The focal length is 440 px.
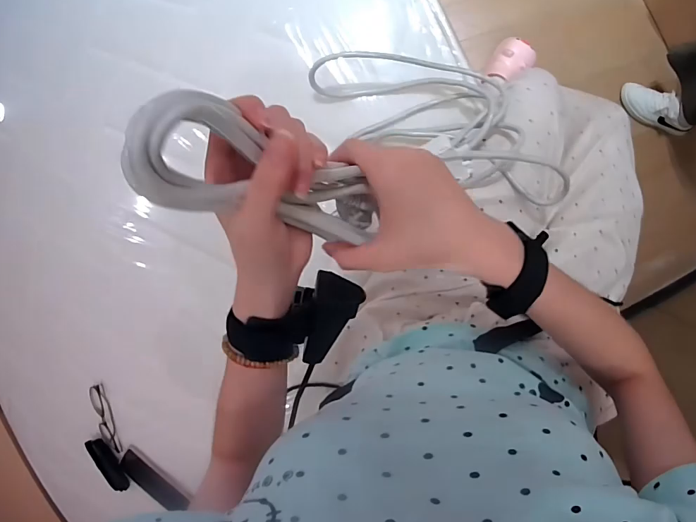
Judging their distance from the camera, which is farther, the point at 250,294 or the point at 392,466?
the point at 250,294

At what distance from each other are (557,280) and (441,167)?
0.13 m

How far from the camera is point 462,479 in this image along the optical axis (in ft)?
0.66

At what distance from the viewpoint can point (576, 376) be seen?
38.1cm

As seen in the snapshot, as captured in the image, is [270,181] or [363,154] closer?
[270,181]

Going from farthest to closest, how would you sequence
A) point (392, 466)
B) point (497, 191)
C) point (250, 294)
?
point (497, 191), point (250, 294), point (392, 466)

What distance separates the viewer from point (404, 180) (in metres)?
0.28

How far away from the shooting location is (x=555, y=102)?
18.45 inches

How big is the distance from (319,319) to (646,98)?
1017 mm

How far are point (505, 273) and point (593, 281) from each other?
25.0 cm

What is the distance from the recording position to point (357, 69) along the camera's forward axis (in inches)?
20.14

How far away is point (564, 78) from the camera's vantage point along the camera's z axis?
89.9 cm

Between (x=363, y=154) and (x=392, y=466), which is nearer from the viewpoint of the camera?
(x=392, y=466)

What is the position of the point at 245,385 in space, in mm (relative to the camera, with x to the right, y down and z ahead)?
(-80, 97, 321)

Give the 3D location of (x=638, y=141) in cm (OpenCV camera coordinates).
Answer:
(76.8, -30.8, 92.8)

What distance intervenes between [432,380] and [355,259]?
106 mm

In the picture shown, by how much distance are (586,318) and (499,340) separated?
0.358 feet

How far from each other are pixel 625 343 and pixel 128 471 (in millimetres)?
845

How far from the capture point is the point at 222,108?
20.8cm

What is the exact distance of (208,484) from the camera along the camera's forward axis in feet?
1.01

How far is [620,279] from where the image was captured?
0.45 m

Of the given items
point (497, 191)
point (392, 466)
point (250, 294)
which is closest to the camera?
point (392, 466)

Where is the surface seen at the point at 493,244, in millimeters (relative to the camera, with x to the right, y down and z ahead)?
(98, -10, 283)
